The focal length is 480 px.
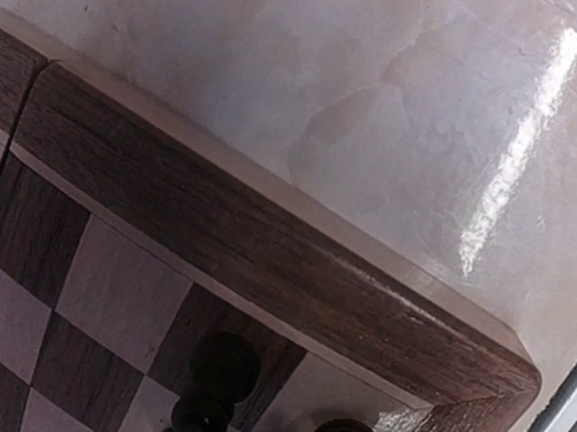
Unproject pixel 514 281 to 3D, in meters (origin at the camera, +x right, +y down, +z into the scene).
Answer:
(0.060, 0.017, 0.116)

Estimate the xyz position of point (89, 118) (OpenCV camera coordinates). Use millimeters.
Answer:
(-45, -22, 99)

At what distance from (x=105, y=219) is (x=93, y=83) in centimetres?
3.2

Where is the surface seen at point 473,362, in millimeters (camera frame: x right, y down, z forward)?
(41, 33, 98)

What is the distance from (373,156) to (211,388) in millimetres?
67

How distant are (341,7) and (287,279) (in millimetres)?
67

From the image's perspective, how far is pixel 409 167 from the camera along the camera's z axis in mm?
115

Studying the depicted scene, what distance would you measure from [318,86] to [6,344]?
113 millimetres

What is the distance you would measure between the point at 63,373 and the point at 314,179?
0.087 m

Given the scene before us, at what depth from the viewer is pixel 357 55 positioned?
0.111m

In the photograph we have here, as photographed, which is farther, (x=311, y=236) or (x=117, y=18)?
(x=117, y=18)

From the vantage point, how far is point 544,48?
0.103 m

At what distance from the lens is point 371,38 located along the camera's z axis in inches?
4.33

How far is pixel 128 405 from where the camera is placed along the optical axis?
4.53 inches

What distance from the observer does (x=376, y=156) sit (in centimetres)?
11.6

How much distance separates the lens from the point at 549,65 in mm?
103

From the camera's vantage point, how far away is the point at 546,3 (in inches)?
3.94

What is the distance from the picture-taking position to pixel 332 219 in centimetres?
11.3

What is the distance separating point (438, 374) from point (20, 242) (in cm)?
10.8
